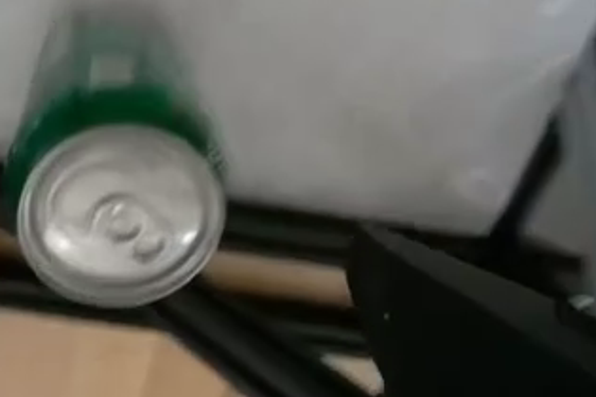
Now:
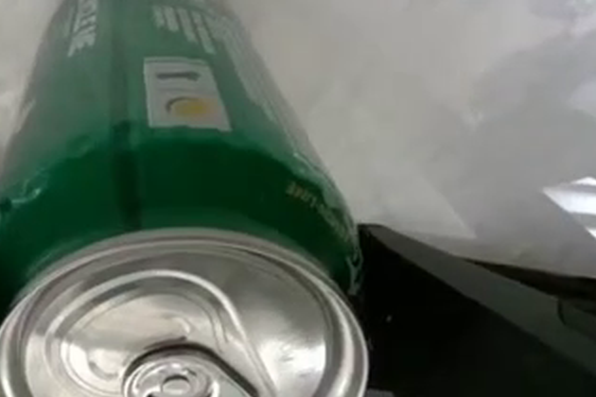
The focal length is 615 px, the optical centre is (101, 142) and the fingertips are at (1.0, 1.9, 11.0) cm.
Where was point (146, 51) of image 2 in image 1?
[94, 50]
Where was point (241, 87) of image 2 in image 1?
[151, 66]
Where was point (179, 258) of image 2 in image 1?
[115, 145]
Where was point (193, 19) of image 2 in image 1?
[128, 35]
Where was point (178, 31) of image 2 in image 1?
[117, 40]
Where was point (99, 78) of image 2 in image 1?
[67, 66]
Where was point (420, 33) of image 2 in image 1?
[313, 56]
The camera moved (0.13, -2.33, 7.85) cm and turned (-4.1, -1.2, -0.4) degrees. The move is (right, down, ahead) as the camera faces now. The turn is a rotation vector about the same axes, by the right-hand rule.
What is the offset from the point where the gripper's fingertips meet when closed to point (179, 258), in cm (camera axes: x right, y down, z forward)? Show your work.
Match in image 1: (115, 145)
Lens distortion: small
Without the rotation = (115, 145) rotated by (4.1, 1.2, 0.4) degrees = (128, 101)
Parallax in y = 101 − 258 = -157 px
Pixels from centre = 101 − 142 = -41 px
Depth = (focal length × move down − pixels from centre × move ahead) ÷ parallax = (615 × (-2.33) − (-41) × 7.85) ÷ (-157) = (-1432.95 − (-321.85)) ÷ (-157) = -1111.1 ÷ (-157) = 7.1 cm
Right of the camera = (x − centre x) × depth ÷ focal length = (179 − 101) × 7.1 ÷ 615 = 0.9 cm
Down from the camera = (y − centre y) × depth ÷ focal length = (258 − 142) × 7.1 ÷ 615 = 1.3 cm
Offset = (right, down, depth) − fingertips = (0.9, 1.3, 7.1) − (1.0, 1.9, 11.0) = (-0.1, -0.6, -3.9) cm
Would closing now pinch that exact spot? no
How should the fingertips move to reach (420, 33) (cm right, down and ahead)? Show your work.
Match in image 1: (313, 56)
Lens distortion: small
Without the rotation = (313, 56) rotated by (4.1, 1.2, 0.4) degrees = (331, 11)
Parallax in x = 331 − 420 = -89 px
Pixels from centre = 331 − 101 = 230 px
Depth = (focal length × move right − pixels from centre × move ahead) ÷ parallax = (615 × 0.13 − 230 × 7.85) ÷ (-89) = (79.95 − 1805.5) ÷ (-89) = -1725.55 ÷ (-89) = 19.4 cm
Right of the camera ≈ 10.2 cm
Down from the camera ≈ -3.5 cm
Offset = (right, down, depth) − fingertips = (10.2, -3.5, 19.4) − (1.0, 1.9, 11.0) = (9.2, -5.4, 8.4) cm
Would closing now pinch that exact spot? no
